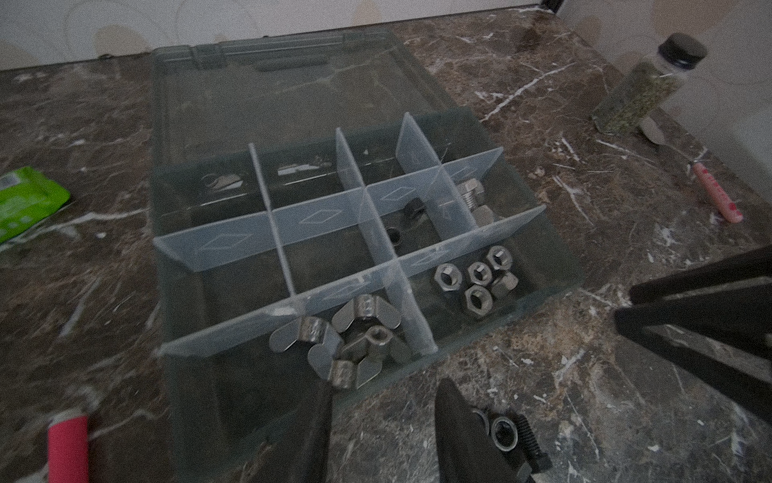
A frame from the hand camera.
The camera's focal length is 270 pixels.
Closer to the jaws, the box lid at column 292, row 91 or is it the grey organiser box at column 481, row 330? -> The grey organiser box
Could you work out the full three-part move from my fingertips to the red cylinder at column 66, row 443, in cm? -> Left 18.7 centimeters / down 8.5 centimeters / forward 3.4 centimeters
